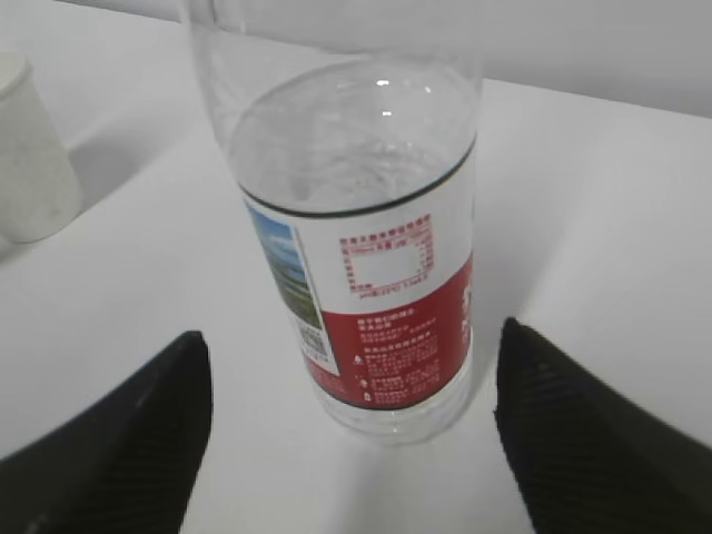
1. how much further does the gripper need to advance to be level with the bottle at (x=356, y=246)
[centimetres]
approximately 1.8cm
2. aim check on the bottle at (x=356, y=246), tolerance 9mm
nope
